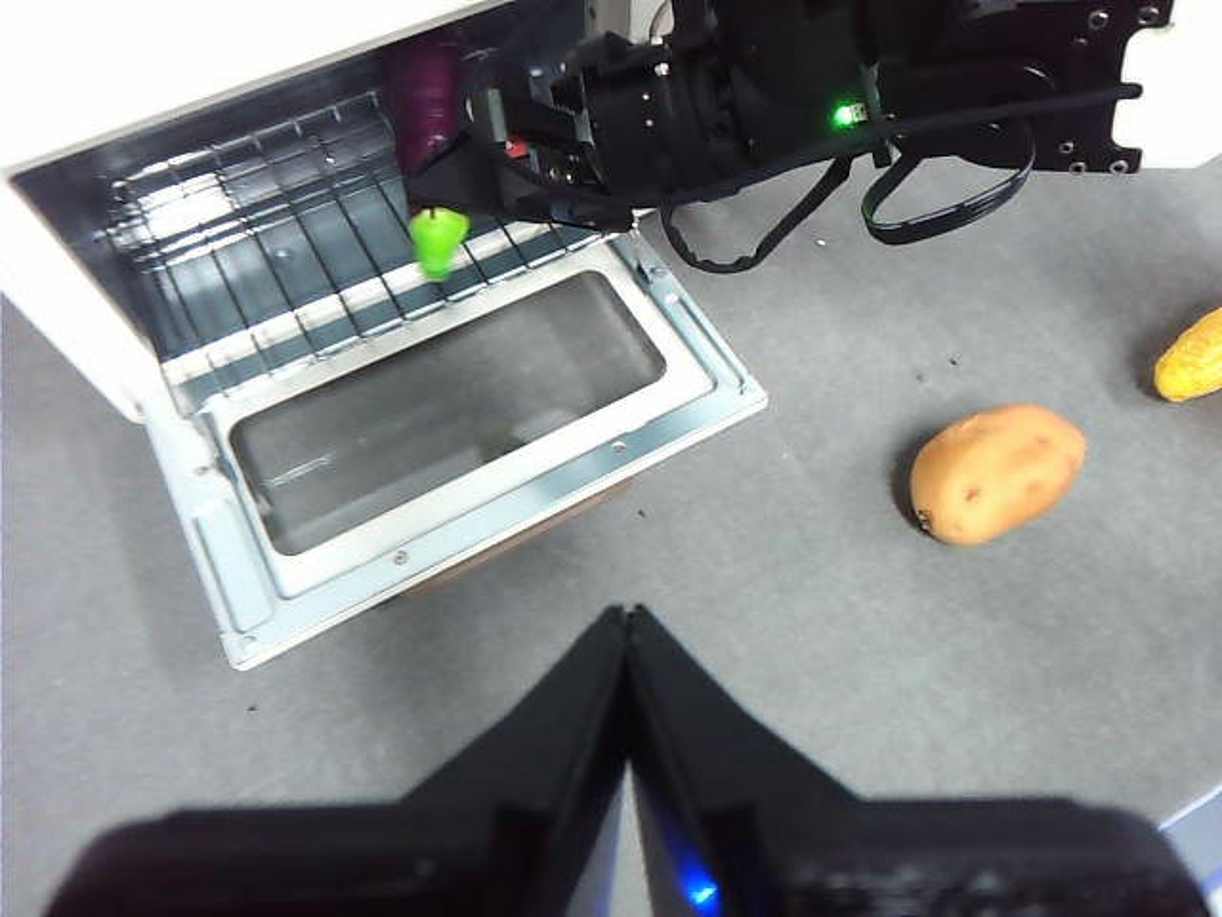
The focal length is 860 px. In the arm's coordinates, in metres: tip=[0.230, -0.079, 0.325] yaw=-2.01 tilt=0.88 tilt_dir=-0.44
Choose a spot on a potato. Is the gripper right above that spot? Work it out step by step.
Potato: at (999, 467)
Where the gripper would land: (631, 873)
Error right in the picture ≈ 0.185 m
Error up in the picture ≈ 0.178 m
Picture right, in the arm's axes = (cos(yaw), sin(yaw)) = (cos(-2.01), sin(-2.01)) = (-0.425, -0.905)
Picture up, in the arm's axes = (-sin(yaw), cos(yaw)) = (0.905, -0.425)
Move = error right · picture right + error up · picture up = 0.185 · (-0.425, -0.905) + 0.178 · (0.905, -0.425) = (0.082, -0.243) m
New position = tip + move = (0.230, -0.079) + (0.082, -0.243) = (0.312, -0.322) m
Length of the move = √(0.082² + (-0.243)²) = 0.256 m
Lined up (within 0.02 m)? 0.256 ≥ 0.02, so no
